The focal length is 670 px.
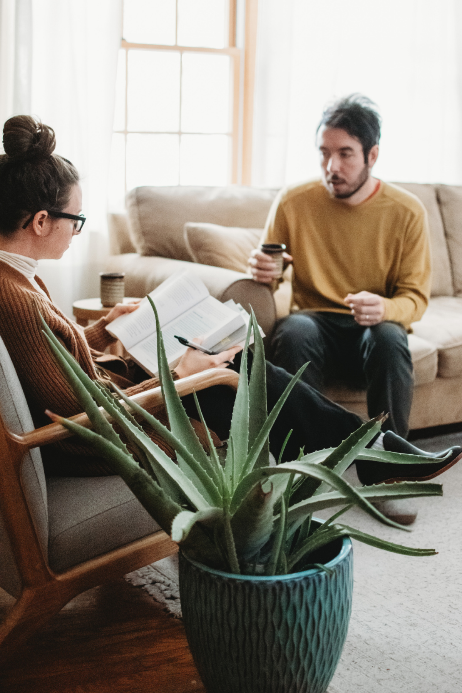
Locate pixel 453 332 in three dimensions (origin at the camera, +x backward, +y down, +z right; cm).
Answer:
(-249, -5, 82)

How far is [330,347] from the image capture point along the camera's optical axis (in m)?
2.29

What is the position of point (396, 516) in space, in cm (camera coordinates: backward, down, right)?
(-195, 49, 48)

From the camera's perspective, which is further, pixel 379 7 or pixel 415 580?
pixel 379 7

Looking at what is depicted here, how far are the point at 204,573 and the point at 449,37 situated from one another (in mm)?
3687

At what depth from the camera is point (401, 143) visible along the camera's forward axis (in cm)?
384

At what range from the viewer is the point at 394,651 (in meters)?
1.42

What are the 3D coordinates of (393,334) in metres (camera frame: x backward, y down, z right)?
(-2.17, -0.04, 0.52)

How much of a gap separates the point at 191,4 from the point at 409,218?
1.93 m

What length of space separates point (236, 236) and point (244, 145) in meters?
1.26

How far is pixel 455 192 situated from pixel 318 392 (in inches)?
73.1

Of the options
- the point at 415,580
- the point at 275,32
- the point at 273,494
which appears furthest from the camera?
the point at 275,32

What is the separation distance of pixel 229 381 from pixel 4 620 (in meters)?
0.63

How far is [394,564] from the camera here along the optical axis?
1.77 meters

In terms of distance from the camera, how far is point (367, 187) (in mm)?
2406

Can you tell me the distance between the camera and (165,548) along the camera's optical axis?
1394 millimetres

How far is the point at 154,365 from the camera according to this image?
1660 millimetres

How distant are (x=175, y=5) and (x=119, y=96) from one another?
1.88 feet

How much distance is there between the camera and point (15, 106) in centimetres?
283

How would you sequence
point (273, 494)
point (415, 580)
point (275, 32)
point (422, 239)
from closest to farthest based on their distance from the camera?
1. point (273, 494)
2. point (415, 580)
3. point (422, 239)
4. point (275, 32)

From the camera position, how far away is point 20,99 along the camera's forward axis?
9.29ft

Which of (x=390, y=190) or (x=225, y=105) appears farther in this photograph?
(x=225, y=105)

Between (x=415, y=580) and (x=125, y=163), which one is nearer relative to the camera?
(x=415, y=580)
